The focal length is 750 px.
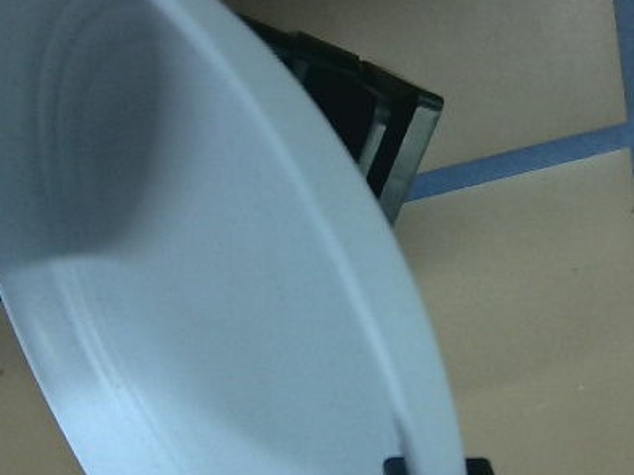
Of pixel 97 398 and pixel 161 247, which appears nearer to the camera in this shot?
pixel 161 247

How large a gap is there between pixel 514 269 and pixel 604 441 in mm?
93

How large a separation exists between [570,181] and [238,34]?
0.603 feet

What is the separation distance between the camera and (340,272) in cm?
12.2

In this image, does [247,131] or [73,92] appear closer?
[247,131]

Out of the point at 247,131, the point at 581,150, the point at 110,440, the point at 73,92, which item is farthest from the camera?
the point at 581,150

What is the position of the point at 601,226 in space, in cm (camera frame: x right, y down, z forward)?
(11.3, -0.4, 28.8)

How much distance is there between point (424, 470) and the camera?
12.1 centimetres

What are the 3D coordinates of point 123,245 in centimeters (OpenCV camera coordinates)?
(-6.0, 0.3, 24.0)

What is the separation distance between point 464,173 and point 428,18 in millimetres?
58

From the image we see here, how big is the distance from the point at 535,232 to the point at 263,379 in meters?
0.129

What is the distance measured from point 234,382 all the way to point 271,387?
0.050 ft

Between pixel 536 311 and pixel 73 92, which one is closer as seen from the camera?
pixel 73 92

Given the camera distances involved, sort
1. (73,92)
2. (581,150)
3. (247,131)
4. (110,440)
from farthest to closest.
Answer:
(581,150), (110,440), (73,92), (247,131)

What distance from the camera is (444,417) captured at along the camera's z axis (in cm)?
12.8

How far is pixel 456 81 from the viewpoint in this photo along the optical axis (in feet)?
0.886

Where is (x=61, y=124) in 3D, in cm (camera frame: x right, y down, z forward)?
(-7.6, -3.4, 23.3)

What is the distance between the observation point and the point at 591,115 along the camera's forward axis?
0.276 m

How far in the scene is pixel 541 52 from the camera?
26.8 centimetres

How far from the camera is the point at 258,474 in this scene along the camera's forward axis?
0.230m

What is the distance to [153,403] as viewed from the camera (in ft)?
0.823

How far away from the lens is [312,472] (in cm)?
21.6

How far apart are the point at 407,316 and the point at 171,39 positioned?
0.107 meters
